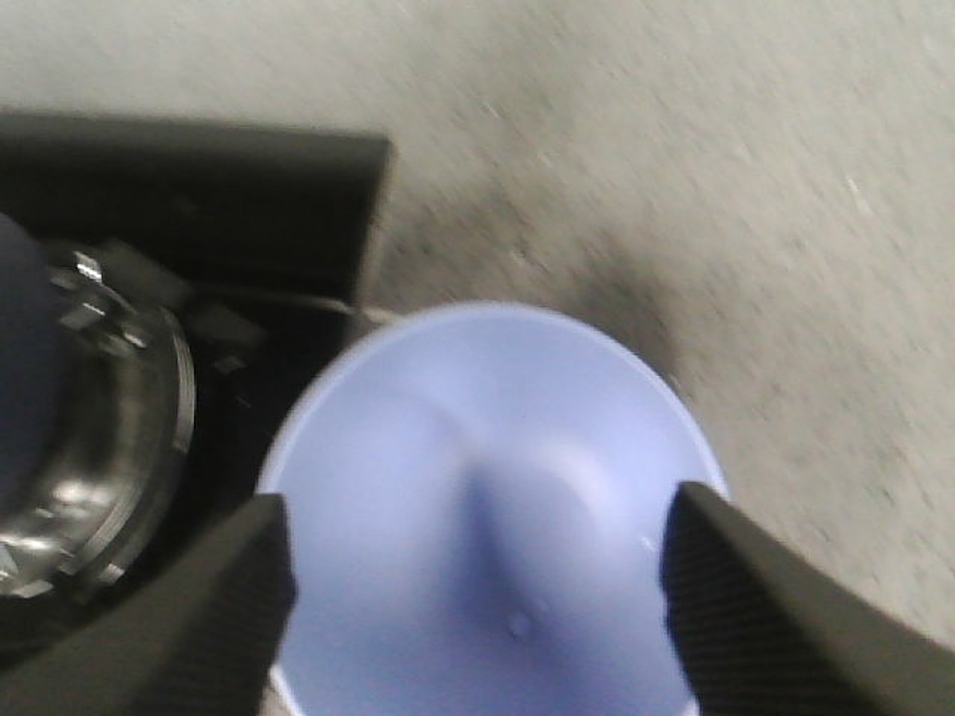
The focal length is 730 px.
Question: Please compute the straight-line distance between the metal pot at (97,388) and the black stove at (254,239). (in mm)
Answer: 97 millimeters or so.

